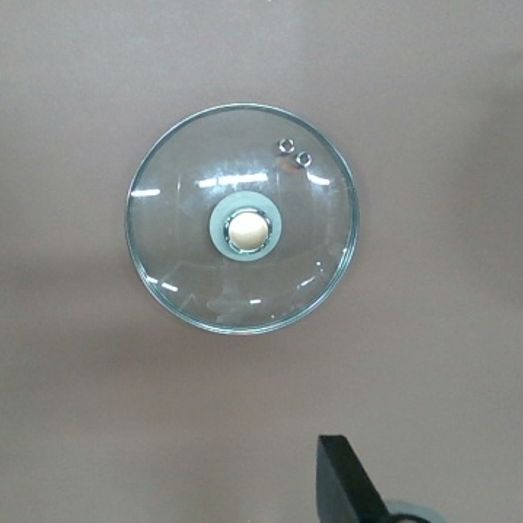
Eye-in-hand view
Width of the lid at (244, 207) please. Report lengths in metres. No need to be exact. 0.24 meters.
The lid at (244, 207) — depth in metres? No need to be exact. 0.55 meters.
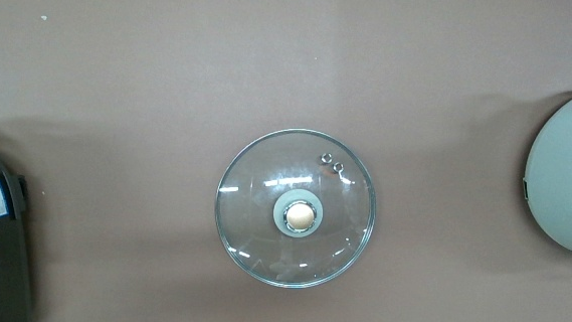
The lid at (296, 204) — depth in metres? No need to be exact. 0.54 meters.
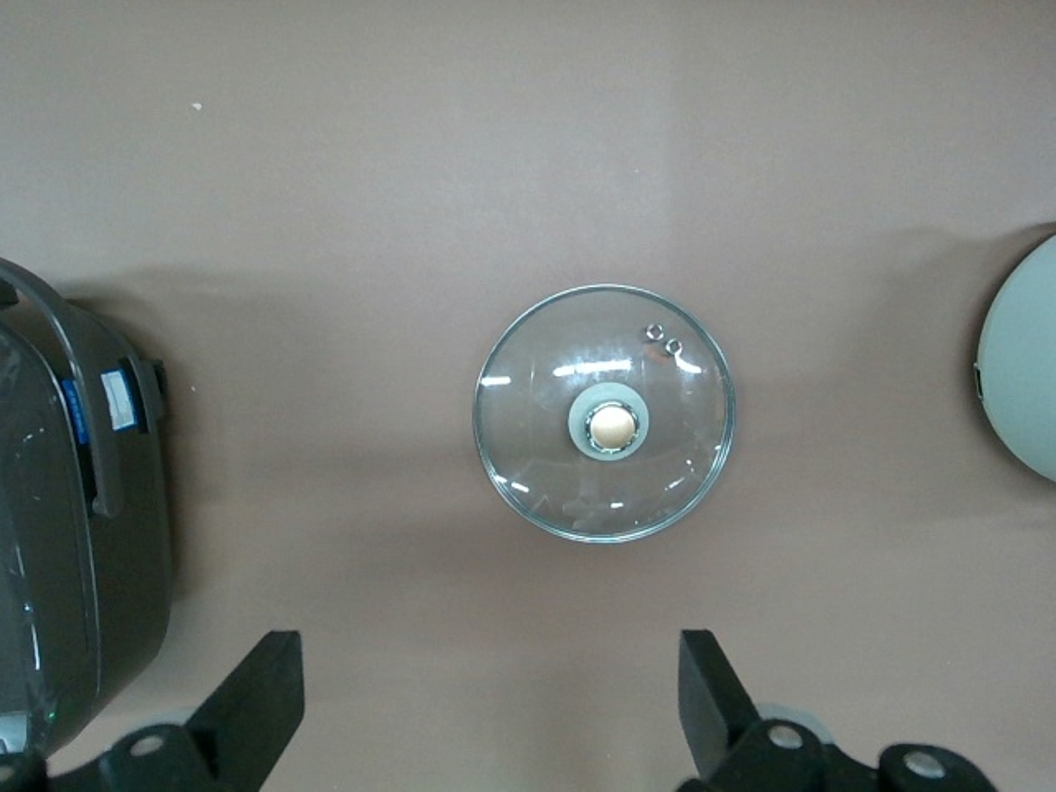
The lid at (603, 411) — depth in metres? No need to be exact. 0.54 meters.
